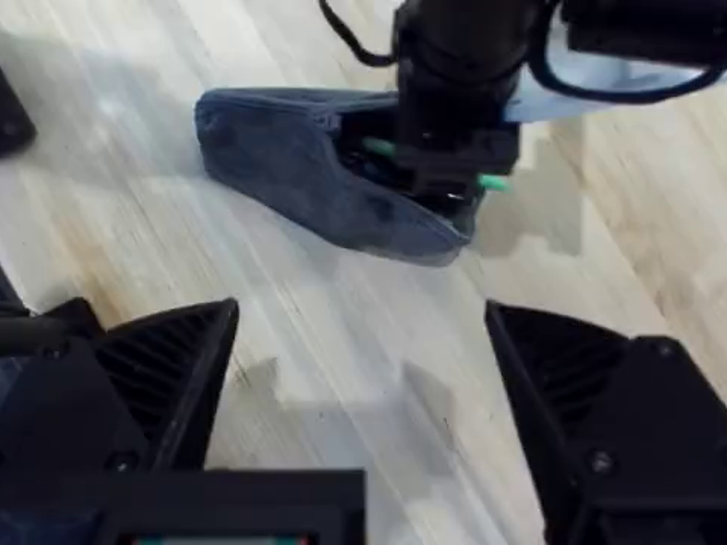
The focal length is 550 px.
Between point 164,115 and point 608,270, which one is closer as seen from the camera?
point 164,115

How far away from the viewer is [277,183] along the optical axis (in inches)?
16.54

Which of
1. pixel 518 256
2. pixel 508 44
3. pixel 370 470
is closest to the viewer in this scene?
pixel 508 44

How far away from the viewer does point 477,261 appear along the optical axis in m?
0.48

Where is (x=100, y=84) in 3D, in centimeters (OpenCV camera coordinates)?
(-21.5, -15.5, 44.8)

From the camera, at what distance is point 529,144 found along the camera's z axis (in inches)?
19.52

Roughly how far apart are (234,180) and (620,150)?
1.138 ft

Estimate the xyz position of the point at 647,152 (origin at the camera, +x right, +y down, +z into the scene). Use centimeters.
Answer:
(26.1, -11.1, 51.2)

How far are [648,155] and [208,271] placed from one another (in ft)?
1.34

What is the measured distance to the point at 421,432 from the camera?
0.45 meters

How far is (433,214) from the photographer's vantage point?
39.0cm

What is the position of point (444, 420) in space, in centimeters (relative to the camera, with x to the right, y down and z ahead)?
(6.6, 12.1, 45.5)

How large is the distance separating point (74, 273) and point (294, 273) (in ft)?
0.56

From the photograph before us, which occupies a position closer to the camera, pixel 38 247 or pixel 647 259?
pixel 38 247

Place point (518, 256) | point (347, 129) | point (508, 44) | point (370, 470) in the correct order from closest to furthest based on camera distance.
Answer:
1. point (508, 44)
2. point (347, 129)
3. point (370, 470)
4. point (518, 256)

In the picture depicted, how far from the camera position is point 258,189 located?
1.419ft

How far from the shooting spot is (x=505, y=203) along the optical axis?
48.6 centimetres

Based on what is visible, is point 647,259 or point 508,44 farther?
point 647,259

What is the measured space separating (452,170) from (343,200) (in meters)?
0.12

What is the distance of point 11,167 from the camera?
16.94 inches

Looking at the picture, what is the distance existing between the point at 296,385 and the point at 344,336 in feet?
0.18

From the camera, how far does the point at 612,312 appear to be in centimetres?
48.7

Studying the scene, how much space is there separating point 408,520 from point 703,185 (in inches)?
15.78
